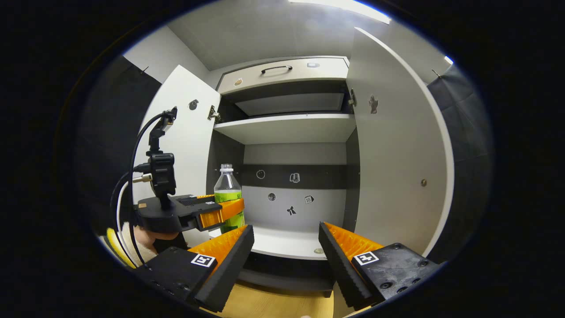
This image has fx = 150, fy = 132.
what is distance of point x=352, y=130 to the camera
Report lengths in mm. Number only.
422
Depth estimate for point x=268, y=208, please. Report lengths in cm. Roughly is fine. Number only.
58
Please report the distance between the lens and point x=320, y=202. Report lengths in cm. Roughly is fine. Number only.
54
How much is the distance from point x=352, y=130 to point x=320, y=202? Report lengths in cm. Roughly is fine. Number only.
33
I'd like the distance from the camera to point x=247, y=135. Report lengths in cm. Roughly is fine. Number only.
53
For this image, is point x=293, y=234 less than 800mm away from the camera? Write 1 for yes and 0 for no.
1
